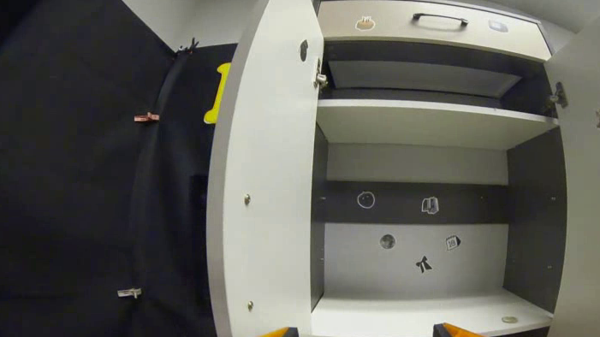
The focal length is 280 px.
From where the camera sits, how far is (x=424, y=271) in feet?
1.960

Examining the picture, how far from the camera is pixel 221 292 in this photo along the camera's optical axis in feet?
0.558

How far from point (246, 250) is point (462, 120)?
1.544 ft

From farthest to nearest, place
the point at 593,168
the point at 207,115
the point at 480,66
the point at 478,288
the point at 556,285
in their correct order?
1. the point at 207,115
2. the point at 478,288
3. the point at 480,66
4. the point at 556,285
5. the point at 593,168

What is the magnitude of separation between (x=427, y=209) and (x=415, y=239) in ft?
0.305

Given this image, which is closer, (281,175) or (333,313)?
(281,175)

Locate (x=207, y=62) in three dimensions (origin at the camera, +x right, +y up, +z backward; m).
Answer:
(-0.418, 0.515, -1.060)

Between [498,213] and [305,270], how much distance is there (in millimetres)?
546

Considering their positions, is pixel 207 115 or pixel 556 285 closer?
pixel 556 285

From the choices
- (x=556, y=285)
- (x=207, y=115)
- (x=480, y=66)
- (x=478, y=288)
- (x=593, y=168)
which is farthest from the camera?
(x=207, y=115)

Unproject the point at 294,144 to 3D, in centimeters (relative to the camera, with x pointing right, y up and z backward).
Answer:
(-0.7, 3.4, -34.7)

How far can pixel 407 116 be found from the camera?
0.485 meters

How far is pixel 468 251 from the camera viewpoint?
57.4 cm

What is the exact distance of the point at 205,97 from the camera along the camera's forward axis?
3.340ft

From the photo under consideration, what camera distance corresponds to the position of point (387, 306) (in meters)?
0.514

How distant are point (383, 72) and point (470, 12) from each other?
0.274 m

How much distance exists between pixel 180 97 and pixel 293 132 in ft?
2.843

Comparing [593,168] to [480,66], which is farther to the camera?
[480,66]

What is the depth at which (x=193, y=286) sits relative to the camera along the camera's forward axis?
2.821 feet

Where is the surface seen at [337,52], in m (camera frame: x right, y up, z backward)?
(0.067, 0.286, -0.541)

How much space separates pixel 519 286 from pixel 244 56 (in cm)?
74.1

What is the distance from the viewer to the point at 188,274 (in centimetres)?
86.7

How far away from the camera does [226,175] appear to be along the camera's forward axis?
0.613 feet
